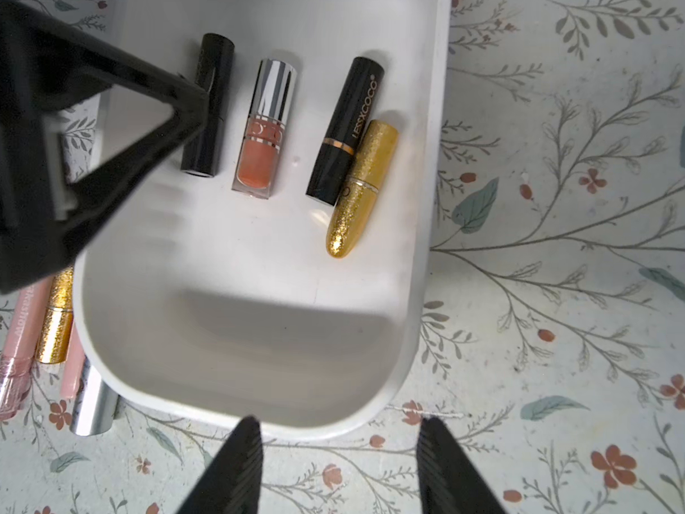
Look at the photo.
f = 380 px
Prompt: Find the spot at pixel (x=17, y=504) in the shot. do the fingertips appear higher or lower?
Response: The fingertips are higher in the shot.

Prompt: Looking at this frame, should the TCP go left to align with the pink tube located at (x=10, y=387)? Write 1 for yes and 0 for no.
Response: 1

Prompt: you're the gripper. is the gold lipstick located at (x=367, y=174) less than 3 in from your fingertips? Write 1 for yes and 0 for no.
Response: 0

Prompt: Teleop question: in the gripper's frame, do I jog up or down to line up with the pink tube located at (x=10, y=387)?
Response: Go down.

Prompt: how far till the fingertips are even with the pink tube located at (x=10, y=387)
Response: Estimated 0.117 m.

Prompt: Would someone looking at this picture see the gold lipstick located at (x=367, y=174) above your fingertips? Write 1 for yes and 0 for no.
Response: 1.

